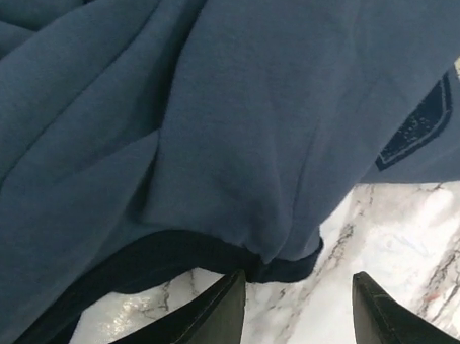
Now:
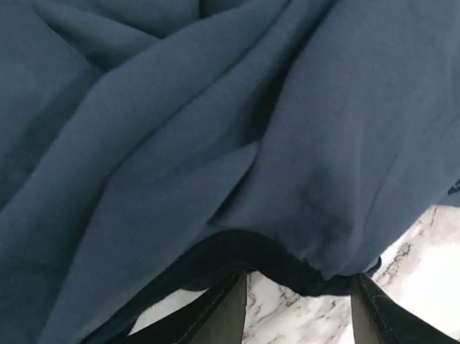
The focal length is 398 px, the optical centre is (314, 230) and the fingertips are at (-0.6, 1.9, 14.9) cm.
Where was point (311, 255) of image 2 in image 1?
[248, 241]
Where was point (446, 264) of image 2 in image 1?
[392, 242]
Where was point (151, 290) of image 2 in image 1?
[75, 296]
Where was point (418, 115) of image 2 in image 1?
[331, 92]
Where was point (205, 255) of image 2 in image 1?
[137, 253]
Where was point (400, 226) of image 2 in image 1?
[330, 203]
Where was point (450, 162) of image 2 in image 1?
[368, 136]
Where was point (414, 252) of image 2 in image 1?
[358, 233]
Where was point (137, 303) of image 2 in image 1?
[59, 309]
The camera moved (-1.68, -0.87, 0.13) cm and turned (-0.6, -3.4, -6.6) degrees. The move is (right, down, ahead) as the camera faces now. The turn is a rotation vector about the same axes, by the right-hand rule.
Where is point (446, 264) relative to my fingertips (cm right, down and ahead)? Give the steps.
Match in image 1: (392, 242)
Lens distortion: small
Corrected for the turn = (392, 242) rotated by (0.6, 3.4, 6.6) degrees = (415, 248)
Parallax in x = 415 − 446 = -31 px
Pixels from centre = 415 − 314 = 101 px
Depth = (focal length × move right − pixels from centre × move ahead) ÷ parallax = (398 × (-1.68) − 101 × 0.13) ÷ (-31) = (-668.64 − 13.13) ÷ (-31) = -681.77 ÷ (-31) = 22.0 cm
Right of the camera = (x − centre x) × depth ÷ focal length = (446 − 314) × 22.0 ÷ 398 = 7.3 cm
Down from the camera = (y − centre y) × depth ÷ focal length = (264 − 230) × 22.0 ÷ 398 = 1.9 cm
From the fingertips = (right, down, depth) − fingertips = (7.3, 1.9, 22.0) − (-0.6, 1.9, 14.9) = (7.9, 0.0, 7.1) cm
Is that point where the fingertips would close? no
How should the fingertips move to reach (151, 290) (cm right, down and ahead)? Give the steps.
Match in image 1: (75, 296)
Lens distortion: small
Corrected for the turn = (75, 296) rotated by (0.6, 3.4, 6.6) degrees = (101, 264)
Parallax in x = 101 − 151 = -50 px
Pixels from centre = 101 − 314 = -213 px
Depth = (focal length × move right − pixels from centre × move ahead) ÷ parallax = (398 × (-1.68) − (-213) × 0.13) ÷ (-50) = (-668.64 − (-27.69)) ÷ (-50) = -640.95 ÷ (-50) = 12.8 cm
Right of the camera = (x − centre x) × depth ÷ focal length = (151 − 314) × 12.8 ÷ 398 = -5.2 cm
Down from the camera = (y − centre y) × depth ÷ focal length = (290 − 230) × 12.8 ÷ 398 = 1.9 cm
From the fingertips = (right, down, depth) − fingertips = (-5.2, 1.9, 12.8) − (-0.6, 1.9, 14.9) = (-4.6, 0.0, -2.1) cm
Is that point where the fingertips would close? maybe
